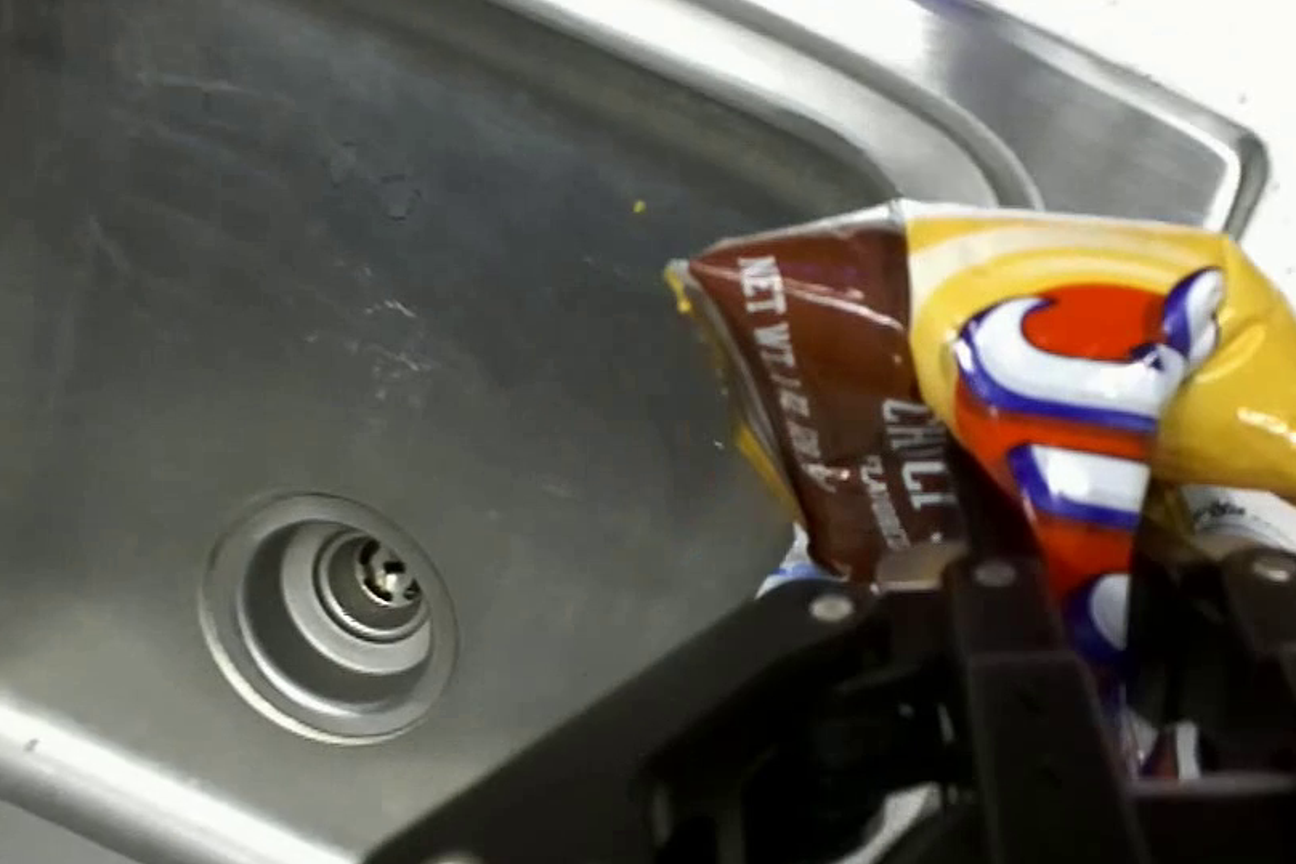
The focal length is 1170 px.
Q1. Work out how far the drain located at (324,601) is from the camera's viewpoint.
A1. roughly 51.6 centimetres

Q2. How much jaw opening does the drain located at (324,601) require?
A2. roughly 11.2 centimetres

